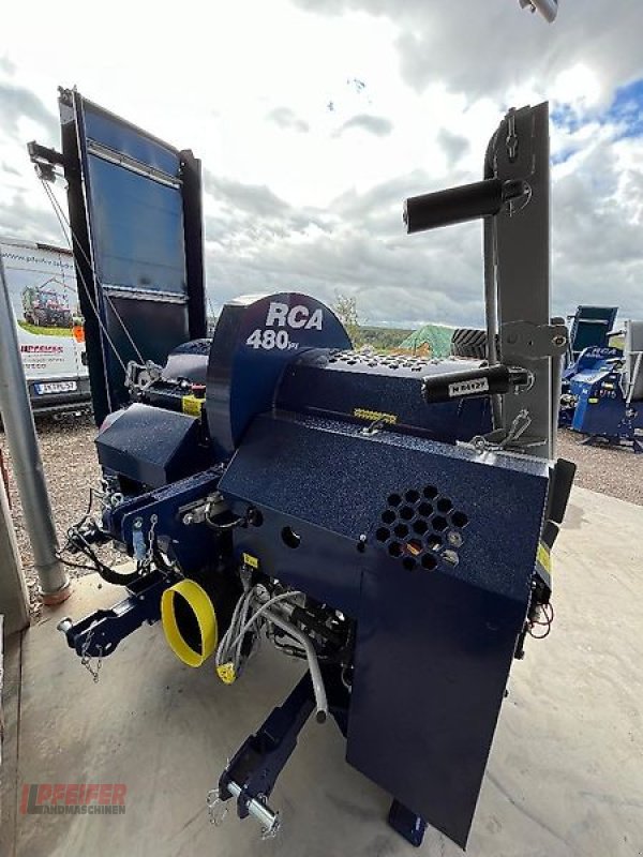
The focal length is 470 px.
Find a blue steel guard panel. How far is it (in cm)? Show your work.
Position in the image: (403, 587)
Edge pixels: (339, 423), (464, 841)
Size in pixels = √((464 - 339)² + (841 - 423)²) = 436 px
True size ≈ 103.4 cm
Distance from the camera = focal length × true size / size in pixels = 470 × 103.4 / 436 = 111.5 cm
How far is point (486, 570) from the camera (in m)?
0.993
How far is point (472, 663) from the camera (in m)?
1.025
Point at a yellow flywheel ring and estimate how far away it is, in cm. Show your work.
Position in the image: (202, 619)
Edge pixels: (182, 581), (197, 665)
Size in pixels = √((197 - 182)² + (665 - 581)²) = 85 px
True size ≈ 25.7 cm
Distance from the camera = focal length × true size / size in pixels = 470 × 25.7 / 85 = 142.1 cm
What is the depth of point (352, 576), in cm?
115.4
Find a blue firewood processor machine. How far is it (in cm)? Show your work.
Position in the image: (319, 476)
Edge pixels: (68, 90), (464, 845)
Size in pixels = √((464 - 68)² + (845 - 90)²) = 853 px
True size ≈ 235.8 cm
Distance from the camera = focal length × true size / size in pixels = 470 × 235.8 / 853 = 129.9 cm
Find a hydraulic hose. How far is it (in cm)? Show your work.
Position in the image: (310, 658)
Edge pixels: (270, 607), (327, 716)
Size in pixels = √((327 - 270)² + (716 - 607)²) = 123 px
True size ≈ 35.0 cm
Distance from the camera = focal length × true size / size in pixels = 470 × 35.0 / 123 = 133.7 cm
